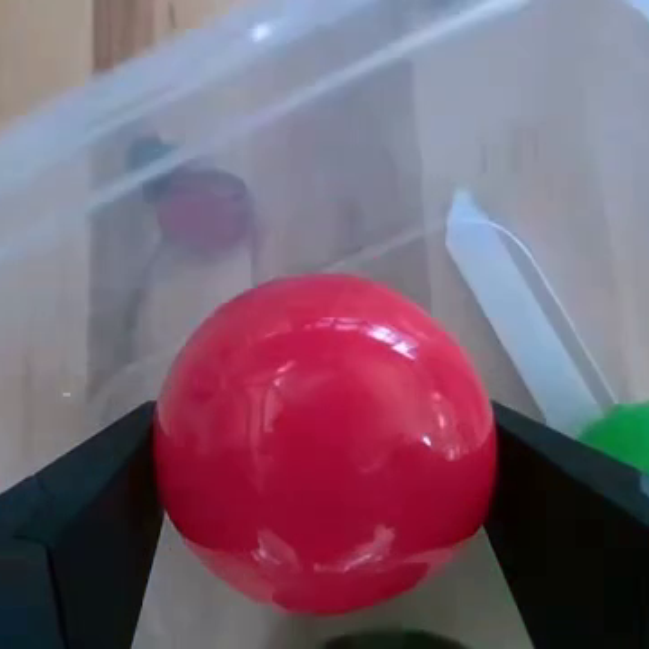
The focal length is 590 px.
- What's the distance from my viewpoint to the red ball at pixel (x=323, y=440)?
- 3.0 inches
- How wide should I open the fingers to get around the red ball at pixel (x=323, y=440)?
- 1.9 inches
